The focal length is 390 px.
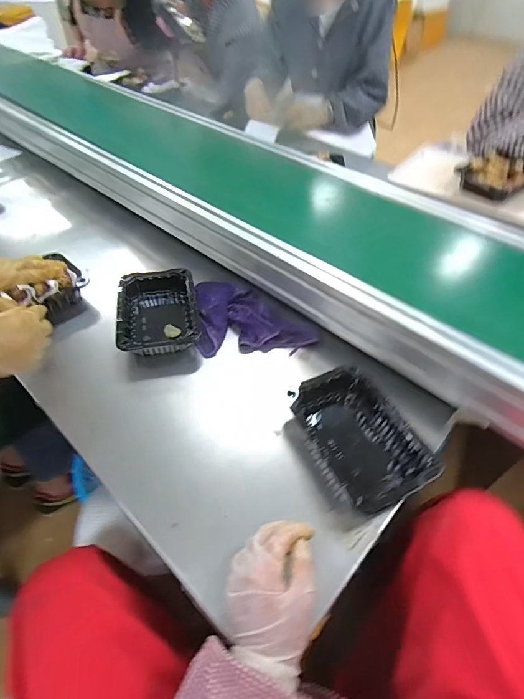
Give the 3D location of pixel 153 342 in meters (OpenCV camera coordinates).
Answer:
(-0.165, -0.011, 0.597)

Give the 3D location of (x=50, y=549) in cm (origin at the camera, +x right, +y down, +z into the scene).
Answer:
(-45.4, 42.9, 84.3)

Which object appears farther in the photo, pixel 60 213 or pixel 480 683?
pixel 60 213

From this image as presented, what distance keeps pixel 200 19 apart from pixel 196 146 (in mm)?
383

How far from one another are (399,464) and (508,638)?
18.9 cm

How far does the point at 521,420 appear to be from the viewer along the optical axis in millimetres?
464

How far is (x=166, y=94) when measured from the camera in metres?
1.32

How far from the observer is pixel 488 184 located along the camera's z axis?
757 mm

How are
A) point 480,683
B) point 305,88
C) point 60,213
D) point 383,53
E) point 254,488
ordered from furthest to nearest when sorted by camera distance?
point 305,88
point 383,53
point 60,213
point 254,488
point 480,683

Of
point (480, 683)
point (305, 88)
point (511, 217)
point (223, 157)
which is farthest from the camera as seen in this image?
point (223, 157)

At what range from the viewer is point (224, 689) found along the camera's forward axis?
0.30 m

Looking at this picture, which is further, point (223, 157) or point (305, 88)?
point (223, 157)

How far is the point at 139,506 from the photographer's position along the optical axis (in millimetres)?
443

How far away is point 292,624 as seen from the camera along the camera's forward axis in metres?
0.33

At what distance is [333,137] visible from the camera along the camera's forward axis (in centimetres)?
119.6

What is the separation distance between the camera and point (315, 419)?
55.7cm

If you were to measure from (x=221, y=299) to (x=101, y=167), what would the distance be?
42.2cm

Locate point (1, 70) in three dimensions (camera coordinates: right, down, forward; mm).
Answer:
(-825, -884, 1242)

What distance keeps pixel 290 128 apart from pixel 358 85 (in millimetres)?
257

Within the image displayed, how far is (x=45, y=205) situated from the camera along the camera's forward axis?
0.96 metres

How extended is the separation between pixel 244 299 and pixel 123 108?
4.006 feet

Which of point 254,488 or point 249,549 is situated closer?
point 249,549

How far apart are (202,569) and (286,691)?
13.7 centimetres
